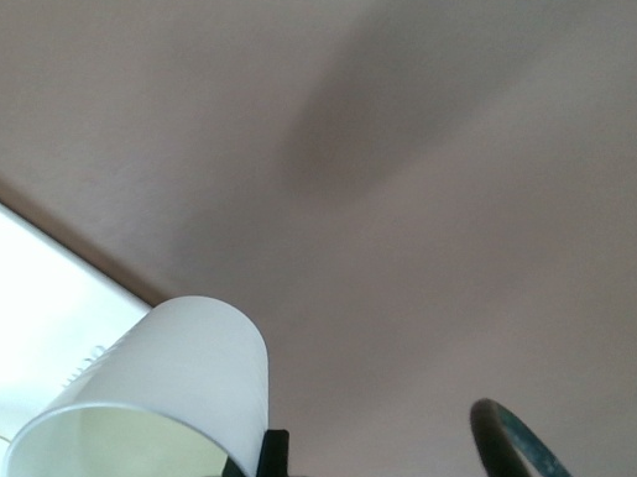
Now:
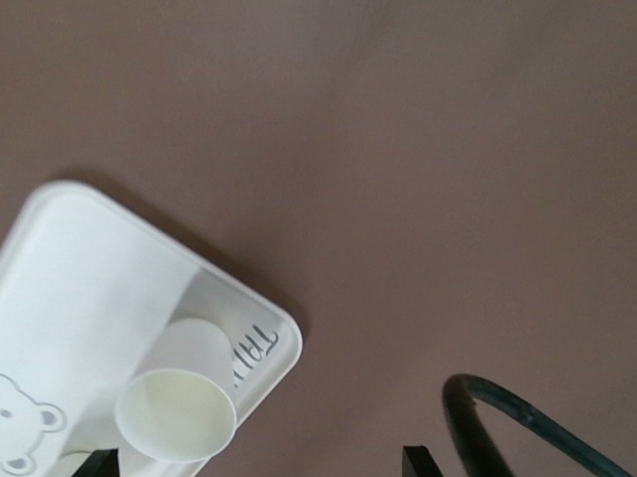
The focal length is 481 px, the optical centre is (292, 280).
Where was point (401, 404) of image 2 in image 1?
[312, 437]
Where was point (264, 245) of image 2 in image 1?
[168, 268]
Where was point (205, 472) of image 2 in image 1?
hidden
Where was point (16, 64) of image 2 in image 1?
out of view
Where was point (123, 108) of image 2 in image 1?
[9, 105]
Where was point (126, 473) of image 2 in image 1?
[32, 460]
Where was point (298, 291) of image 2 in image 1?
hidden
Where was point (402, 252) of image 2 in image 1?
[319, 295]
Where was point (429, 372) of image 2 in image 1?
[343, 412]
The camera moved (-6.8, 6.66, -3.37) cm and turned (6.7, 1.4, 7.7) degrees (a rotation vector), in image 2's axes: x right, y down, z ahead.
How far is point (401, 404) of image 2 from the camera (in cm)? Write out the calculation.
Match in image 1: (312, 437)
Lens distortion: small
With the camera's turn undone = (312, 437) rotated by (-6.7, -1.4, -7.7) degrees = (327, 498)
Parallax in y = 498 - 404 = 94 px
Pixels from centre = 498 - 280 = 218 px
Depth = (focal length * move down - pixels from centre * move ahead) / parallax = (481 * 6.66 - 218 * (-3.37)) / 94 = (3203.46 - (-734.66)) / 94 = 3938.12 / 94 = 41.9 cm
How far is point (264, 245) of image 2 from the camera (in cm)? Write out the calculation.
Match in image 1: (168, 268)
Lens distortion: small
With the camera's turn undone = (168, 268) rotated by (-6.7, -1.4, -7.7) degrees = (158, 342)
Parallax in x = 158 - 264 = -106 px
Pixels from centre = 158 - 292 = -134 px
Depth = (focal length * move right - pixels from centre * move ahead) / parallax = (481 * (-6.8) - (-134) * (-3.37)) / (-106) = (-3270.8 - 451.58) / (-106) = -3722.38 / (-106) = 35.1 cm
